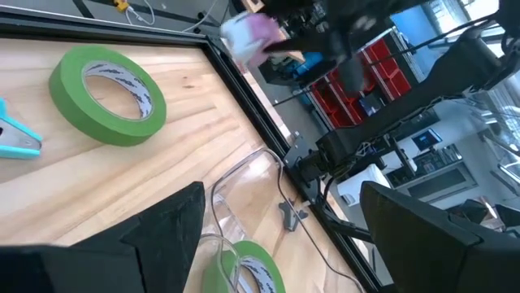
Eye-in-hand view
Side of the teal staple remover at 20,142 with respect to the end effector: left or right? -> left
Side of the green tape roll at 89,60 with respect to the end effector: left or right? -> left
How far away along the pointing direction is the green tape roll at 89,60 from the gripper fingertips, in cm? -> 20.7
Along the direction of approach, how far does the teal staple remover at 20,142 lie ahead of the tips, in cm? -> 10.0
